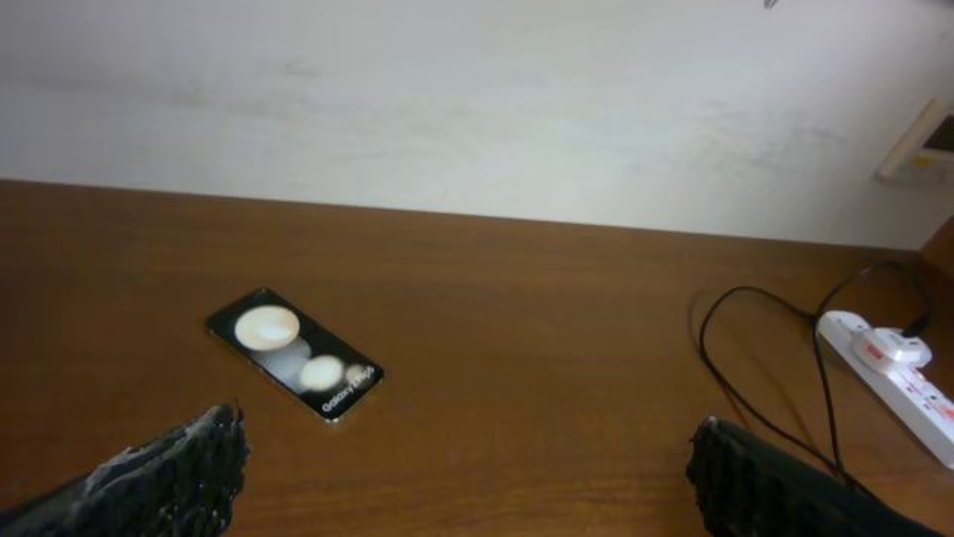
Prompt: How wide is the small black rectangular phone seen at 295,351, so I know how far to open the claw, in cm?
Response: My estimate is 6.9 cm.

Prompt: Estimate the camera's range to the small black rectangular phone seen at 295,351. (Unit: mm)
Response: Looks like 436 mm.

